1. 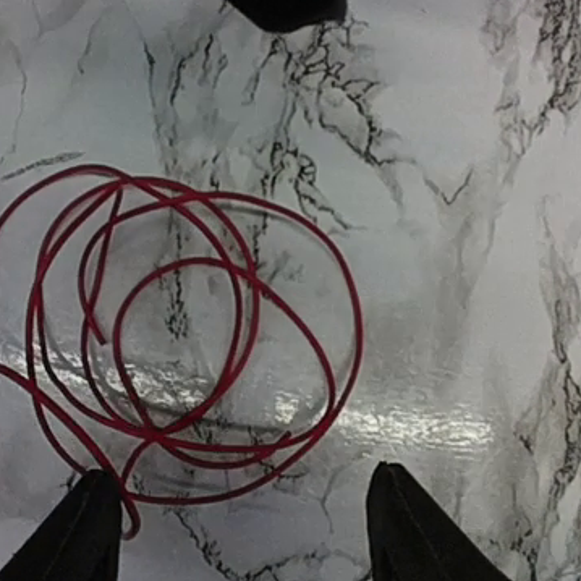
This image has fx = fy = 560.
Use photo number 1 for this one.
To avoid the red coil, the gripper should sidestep right.
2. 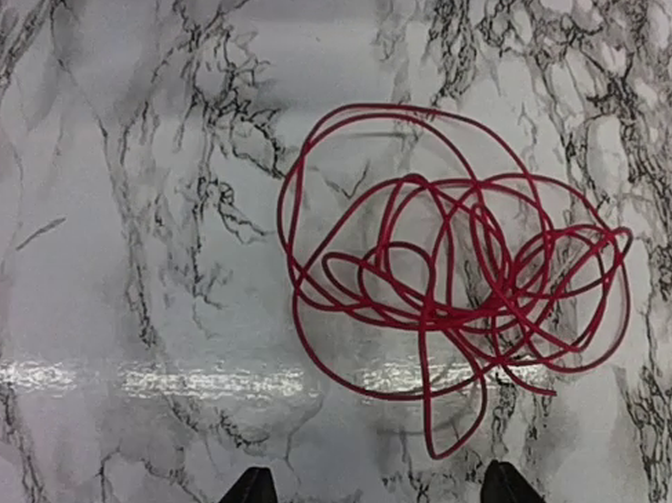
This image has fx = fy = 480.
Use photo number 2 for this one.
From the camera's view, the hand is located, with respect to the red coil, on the left.
